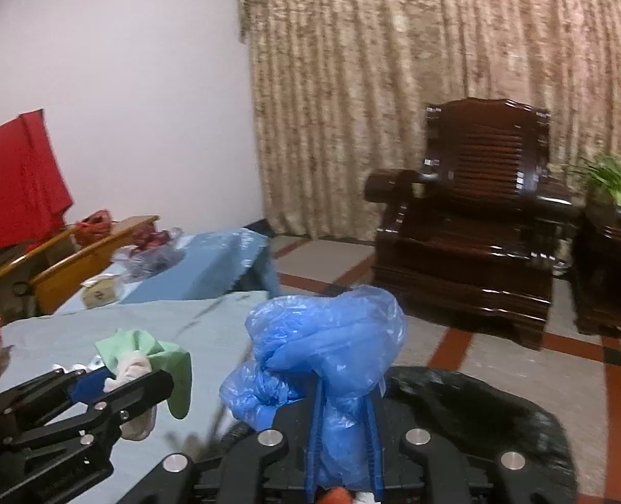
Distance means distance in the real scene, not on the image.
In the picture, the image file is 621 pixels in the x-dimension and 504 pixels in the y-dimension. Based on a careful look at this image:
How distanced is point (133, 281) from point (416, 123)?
5.784 ft

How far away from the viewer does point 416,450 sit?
0.063 meters

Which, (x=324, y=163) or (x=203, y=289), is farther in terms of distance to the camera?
(x=324, y=163)

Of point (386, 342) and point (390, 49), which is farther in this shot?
point (390, 49)

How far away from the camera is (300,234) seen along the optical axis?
2.684 meters

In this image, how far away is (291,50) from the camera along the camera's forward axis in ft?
6.990

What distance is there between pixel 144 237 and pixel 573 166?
6.461 feet

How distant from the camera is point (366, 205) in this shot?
2.264m

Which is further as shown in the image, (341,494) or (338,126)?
(338,126)

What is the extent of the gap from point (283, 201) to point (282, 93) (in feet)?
3.116

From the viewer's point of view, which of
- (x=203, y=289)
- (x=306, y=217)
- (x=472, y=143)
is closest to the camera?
(x=203, y=289)

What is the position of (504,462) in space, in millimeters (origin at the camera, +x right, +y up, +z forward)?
(48, -51, 53)

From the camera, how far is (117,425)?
0.385 ft

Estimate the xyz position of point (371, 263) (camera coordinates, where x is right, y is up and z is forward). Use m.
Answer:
(0.382, -0.073, 1.947)

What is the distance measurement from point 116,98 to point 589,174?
2.756 m

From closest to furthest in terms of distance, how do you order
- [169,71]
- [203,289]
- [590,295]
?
[203,289], [590,295], [169,71]

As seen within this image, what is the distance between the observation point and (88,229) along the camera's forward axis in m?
1.349

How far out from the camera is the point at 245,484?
0.056 meters

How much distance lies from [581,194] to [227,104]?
2569 millimetres

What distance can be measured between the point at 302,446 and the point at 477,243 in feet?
4.047

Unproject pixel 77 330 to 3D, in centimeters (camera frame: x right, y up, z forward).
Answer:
(-60.6, -17.0, 61.6)

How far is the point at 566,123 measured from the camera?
1.170 m

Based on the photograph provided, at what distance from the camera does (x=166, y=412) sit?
345 mm
